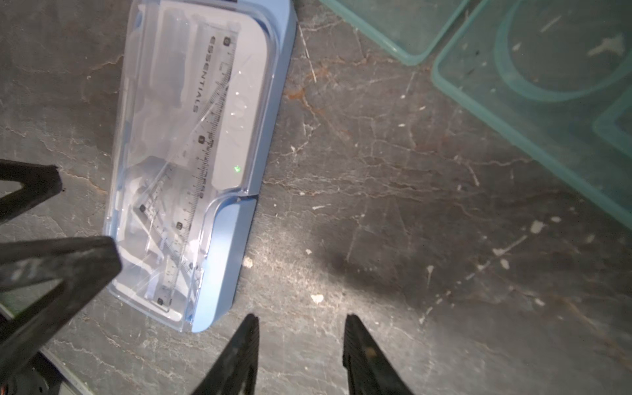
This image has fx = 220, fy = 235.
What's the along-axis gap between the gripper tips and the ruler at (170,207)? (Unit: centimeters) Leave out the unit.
6.1

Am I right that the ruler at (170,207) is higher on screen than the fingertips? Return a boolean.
true

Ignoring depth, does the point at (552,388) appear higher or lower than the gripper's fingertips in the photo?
lower

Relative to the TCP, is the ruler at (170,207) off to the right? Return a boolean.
false

